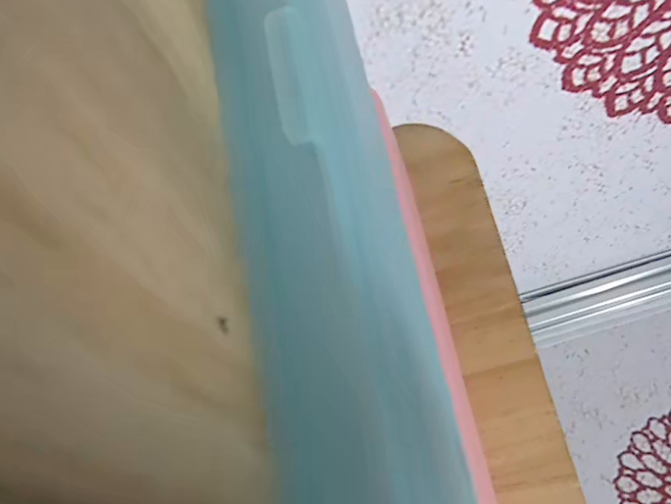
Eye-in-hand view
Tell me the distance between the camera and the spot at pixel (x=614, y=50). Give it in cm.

About 46.0 cm

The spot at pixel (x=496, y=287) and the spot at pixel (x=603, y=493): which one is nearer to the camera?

The spot at pixel (x=496, y=287)

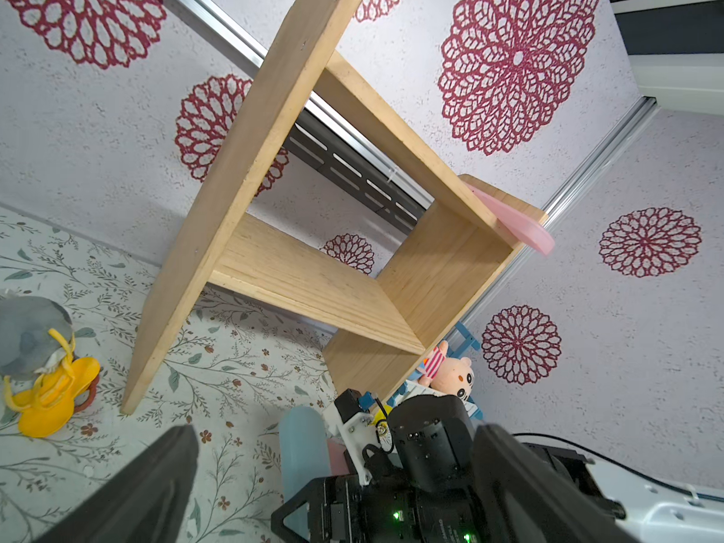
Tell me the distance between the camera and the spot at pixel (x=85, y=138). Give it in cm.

About 47.5 cm

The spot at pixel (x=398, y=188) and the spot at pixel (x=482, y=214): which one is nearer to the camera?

The spot at pixel (x=482, y=214)

